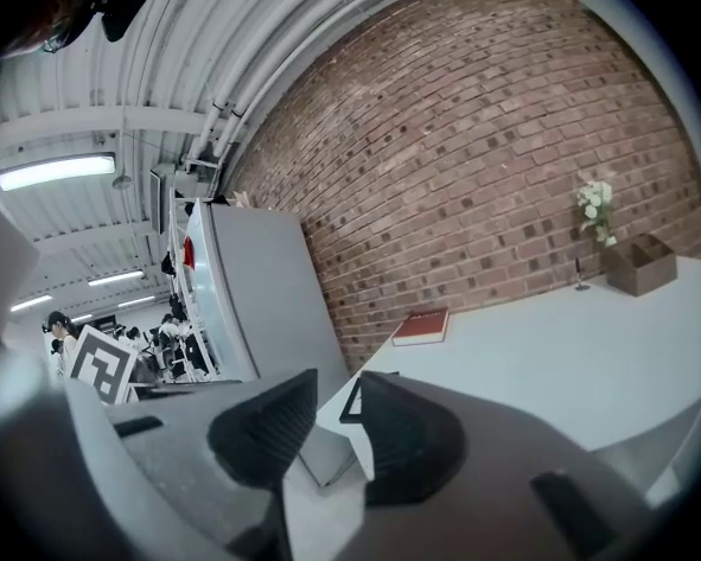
1. How far away does point 362,333 sit from the point where this was shot? Measure in centimeters.
95.9
2. From where this photo was taken, how far away is point 266,134? Measure in centimeters.
112.0
3. What's the camera's distance to point 485,241? Measure in centimeters.
57.4
4. Is the camera more than 80 centimetres away from point 271,178?
yes
5. How far is point 266,134 to point 351,267? Measure in centimeters.
131.0
6. How much further from the camera does point 278,204 appear to be than point 351,267? Measure in centimeters.
23.8
